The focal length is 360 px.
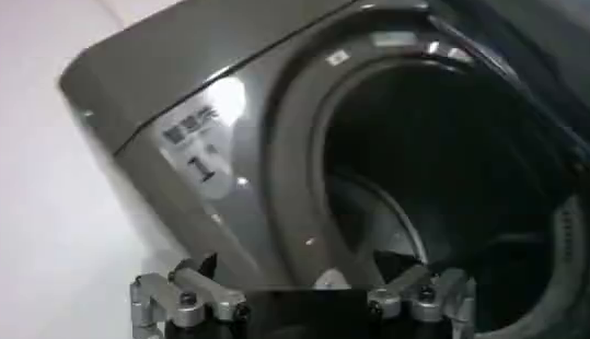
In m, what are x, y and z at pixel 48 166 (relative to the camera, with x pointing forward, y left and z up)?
(1.165, 0.819, 0.009)

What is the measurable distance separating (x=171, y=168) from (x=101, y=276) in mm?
853

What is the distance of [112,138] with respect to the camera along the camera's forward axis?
0.414 meters

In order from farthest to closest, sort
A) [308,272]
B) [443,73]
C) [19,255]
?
[19,255], [443,73], [308,272]

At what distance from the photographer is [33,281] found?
100.5cm

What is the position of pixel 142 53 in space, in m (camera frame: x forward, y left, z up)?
(0.443, 0.189, 0.145)

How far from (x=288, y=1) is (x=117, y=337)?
98.9 cm

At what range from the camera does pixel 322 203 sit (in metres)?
0.419

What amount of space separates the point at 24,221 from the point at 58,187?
138mm

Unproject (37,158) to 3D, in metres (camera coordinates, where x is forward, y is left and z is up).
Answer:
(1.169, 0.860, 0.038)

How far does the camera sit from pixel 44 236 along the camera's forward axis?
1.066 meters

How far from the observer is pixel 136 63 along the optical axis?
0.435m

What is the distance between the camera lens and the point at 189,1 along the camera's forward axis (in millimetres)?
494

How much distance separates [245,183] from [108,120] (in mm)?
179

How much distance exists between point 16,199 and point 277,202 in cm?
109.9

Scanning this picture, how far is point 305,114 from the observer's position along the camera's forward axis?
18.31 inches

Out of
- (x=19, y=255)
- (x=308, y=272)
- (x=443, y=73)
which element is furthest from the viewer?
(x=19, y=255)

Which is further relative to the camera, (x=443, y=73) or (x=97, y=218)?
(x=97, y=218)

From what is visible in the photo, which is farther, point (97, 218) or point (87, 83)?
point (97, 218)

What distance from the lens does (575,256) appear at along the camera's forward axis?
44.6 centimetres

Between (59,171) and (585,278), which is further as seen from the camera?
(59,171)

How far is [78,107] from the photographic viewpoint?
42.9 cm

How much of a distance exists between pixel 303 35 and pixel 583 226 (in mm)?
436
